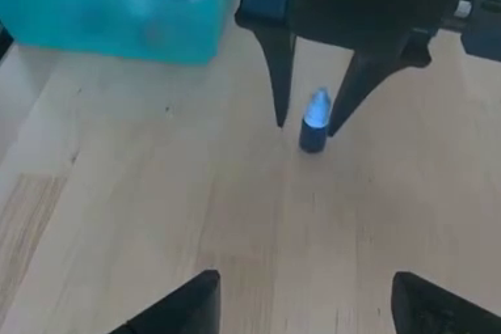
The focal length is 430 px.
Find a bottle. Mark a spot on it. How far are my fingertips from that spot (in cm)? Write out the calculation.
Where the fingertips would meet: at (309, 299), depth ~ 10.9 cm
Bottle: at (315, 119), depth ~ 28.0 cm
Ahead = object depth - fingertip depth = 28.0 - 10.9 = 17.1 cm
Right of the fingertips ~ 2.1 cm
Down from the fingertips ~ -8.9 cm
Distance = sqrt(ahead**2 + right**2 + down**2) = sqrt(17.1**2 + 2.1**2 + (-8.9)**2) = 19.4 cm
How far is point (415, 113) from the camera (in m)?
0.329
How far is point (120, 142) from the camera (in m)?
0.295
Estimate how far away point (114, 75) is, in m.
0.332
